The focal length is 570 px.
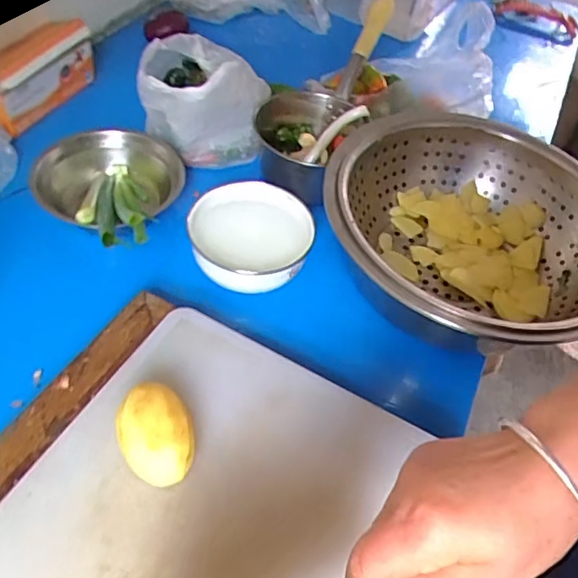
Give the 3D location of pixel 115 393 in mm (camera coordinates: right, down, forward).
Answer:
(-151, 90, 492)

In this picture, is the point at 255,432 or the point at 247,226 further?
the point at 247,226

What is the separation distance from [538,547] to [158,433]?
0.266 metres

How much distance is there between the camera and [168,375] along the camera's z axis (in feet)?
1.662

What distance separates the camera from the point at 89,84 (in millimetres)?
862

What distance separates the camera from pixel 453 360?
60.7 centimetres

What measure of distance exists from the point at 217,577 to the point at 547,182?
578mm

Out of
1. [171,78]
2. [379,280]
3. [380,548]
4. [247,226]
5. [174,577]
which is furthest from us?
[171,78]

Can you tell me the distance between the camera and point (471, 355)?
1.986ft

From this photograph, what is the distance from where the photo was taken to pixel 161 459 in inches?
16.56

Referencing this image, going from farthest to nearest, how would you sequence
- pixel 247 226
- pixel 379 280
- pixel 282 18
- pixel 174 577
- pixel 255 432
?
pixel 282 18
pixel 247 226
pixel 379 280
pixel 255 432
pixel 174 577

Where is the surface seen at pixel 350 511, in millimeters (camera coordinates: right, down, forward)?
(49, 177, 450)

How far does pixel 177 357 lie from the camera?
20.62 inches

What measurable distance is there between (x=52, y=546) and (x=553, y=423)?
34.6cm

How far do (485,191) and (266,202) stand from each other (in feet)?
0.970

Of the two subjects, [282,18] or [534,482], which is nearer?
[534,482]

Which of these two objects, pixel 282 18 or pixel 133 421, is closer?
pixel 133 421

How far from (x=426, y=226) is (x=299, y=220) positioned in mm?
176

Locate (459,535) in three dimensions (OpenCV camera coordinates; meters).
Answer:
(0.078, 0.113, 0.260)

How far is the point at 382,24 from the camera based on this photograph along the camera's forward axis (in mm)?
993

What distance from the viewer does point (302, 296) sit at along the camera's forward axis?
0.624m

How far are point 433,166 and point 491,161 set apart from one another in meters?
0.071

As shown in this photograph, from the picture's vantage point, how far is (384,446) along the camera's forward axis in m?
0.488
